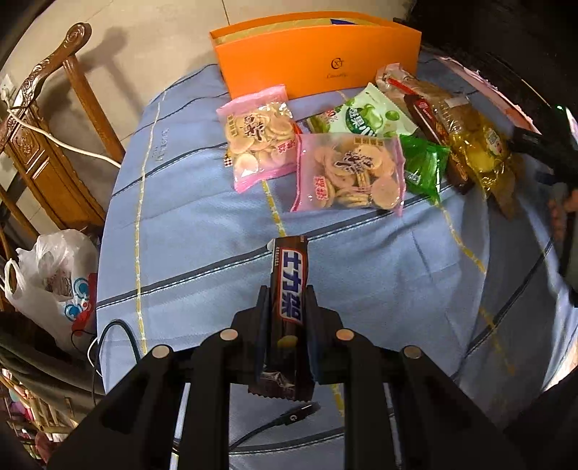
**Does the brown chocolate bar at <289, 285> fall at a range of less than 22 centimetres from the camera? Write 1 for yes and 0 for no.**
1

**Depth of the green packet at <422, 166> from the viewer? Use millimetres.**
around 174 millimetres

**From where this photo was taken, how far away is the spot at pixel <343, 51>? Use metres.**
around 0.221 metres

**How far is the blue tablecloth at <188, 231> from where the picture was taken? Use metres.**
around 0.206 metres

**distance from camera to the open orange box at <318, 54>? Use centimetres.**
around 22.1 centimetres

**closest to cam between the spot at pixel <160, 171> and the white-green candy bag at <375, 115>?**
the white-green candy bag at <375, 115>

